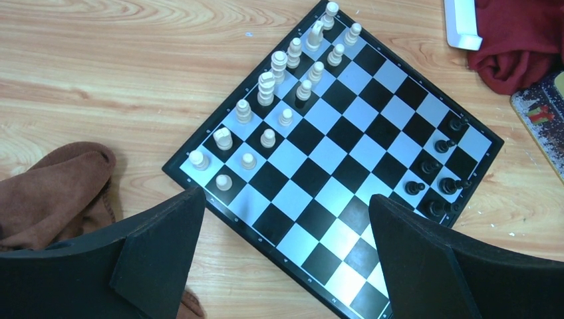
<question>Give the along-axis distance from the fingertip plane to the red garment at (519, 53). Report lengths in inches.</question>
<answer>9.3 in.</answer>
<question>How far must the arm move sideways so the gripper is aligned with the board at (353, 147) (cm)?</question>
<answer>7.2 cm right.</answer>
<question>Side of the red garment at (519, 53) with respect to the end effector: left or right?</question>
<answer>Right.</answer>
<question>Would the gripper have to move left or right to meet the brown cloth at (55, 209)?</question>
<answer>Left.</answer>
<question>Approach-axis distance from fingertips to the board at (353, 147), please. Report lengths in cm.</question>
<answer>13.7 cm.</answer>
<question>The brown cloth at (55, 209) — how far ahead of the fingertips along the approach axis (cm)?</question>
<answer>4.9 cm.</answer>
